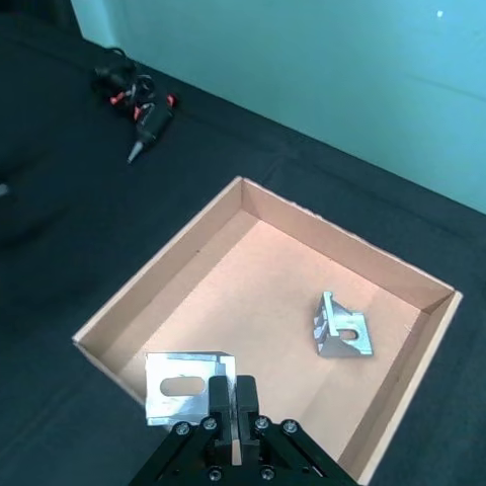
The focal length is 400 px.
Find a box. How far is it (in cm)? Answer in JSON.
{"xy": [236, 286], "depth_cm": 34.2}
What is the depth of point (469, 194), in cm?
66.5
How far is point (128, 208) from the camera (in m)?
0.402
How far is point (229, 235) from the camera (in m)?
0.374
